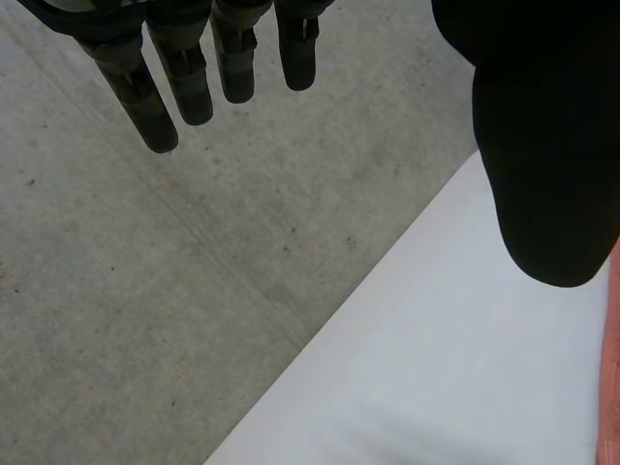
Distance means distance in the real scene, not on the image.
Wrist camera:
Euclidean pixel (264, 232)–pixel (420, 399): 41.9 cm.
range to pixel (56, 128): 58.8 cm.
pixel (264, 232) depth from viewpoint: 69.3 cm.
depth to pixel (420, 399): 35.4 cm.
